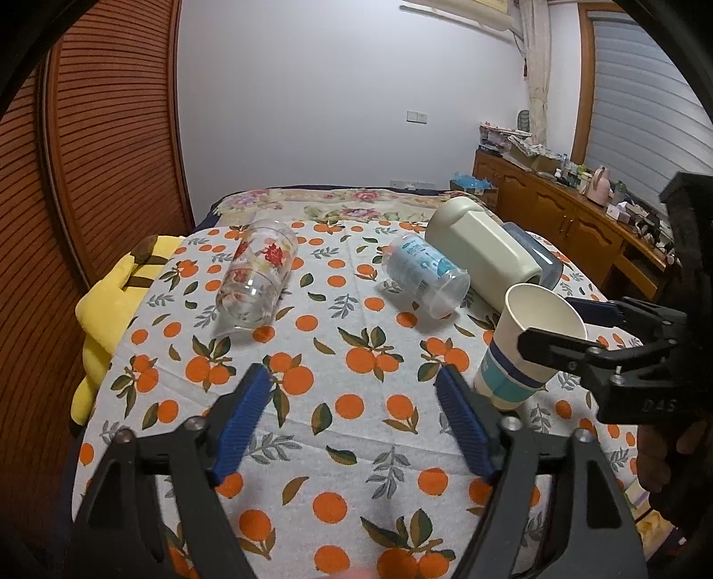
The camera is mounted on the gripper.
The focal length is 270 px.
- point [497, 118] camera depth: 1.79 m
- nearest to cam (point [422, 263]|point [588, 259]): point [422, 263]
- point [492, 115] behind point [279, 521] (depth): 1.66 m
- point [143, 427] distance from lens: 0.15 m
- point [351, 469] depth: 0.15 m
